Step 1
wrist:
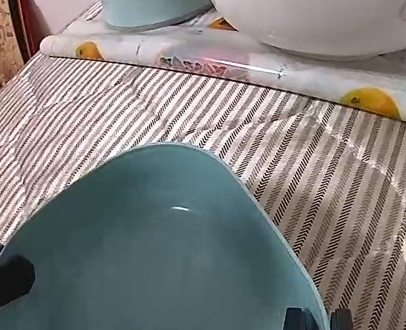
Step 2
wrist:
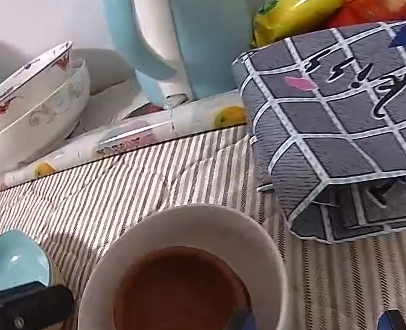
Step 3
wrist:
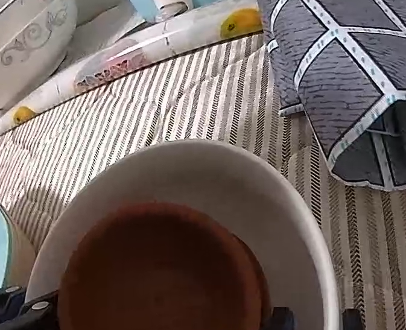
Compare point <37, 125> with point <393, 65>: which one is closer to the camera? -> point <393, 65>
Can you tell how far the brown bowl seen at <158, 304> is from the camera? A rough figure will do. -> 12 centimeters
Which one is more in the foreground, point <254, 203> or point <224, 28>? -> point <254, 203>
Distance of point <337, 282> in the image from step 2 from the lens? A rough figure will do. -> 21 centimeters
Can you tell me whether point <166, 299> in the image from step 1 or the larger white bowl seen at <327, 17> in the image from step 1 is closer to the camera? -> point <166, 299> in the image from step 1
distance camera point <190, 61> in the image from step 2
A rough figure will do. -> 37 centimeters
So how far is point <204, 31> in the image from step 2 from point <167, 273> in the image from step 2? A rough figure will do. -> 25 centimeters
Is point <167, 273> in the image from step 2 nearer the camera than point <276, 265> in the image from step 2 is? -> no
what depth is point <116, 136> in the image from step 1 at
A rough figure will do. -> 26 centimeters
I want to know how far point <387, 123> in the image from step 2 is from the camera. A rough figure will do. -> 25 centimeters
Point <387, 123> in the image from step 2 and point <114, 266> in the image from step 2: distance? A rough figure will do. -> 21 centimeters
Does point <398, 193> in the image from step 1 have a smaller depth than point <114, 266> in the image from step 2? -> yes
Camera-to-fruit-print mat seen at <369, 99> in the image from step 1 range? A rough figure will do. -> 21 centimeters
